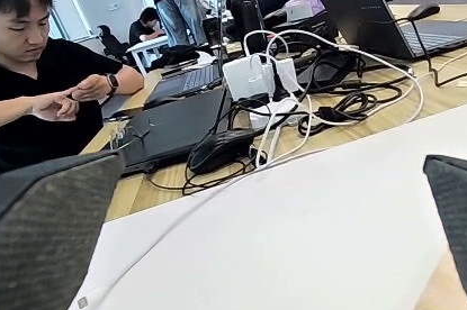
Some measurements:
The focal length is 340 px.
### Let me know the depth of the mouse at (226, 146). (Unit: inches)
Roughly 20 inches from the viewpoint.

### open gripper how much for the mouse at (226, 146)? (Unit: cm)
5 centimeters, roughly.

